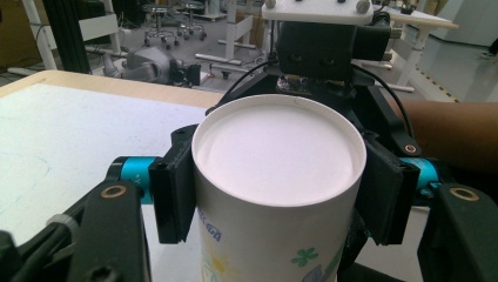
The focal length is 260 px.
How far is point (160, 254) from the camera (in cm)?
23.0
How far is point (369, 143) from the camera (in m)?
0.092
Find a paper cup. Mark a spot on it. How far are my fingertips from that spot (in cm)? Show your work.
Where the fingertips would meet: at (270, 157), depth ≈ 11.4 cm
Paper cup: at (278, 152), depth ≈ 8.9 cm
Ahead = object depth − fingertip depth = 8.9 − 11.4 = -2.5 cm
Right of the fingertips ≈ 0.1 cm
Down from the fingertips ≈ -0.4 cm
Distance = √(ahead² + right² + down²) = √((-2.5)² + 0.1² + (-0.4)²) = 2.5 cm
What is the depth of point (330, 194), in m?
0.075
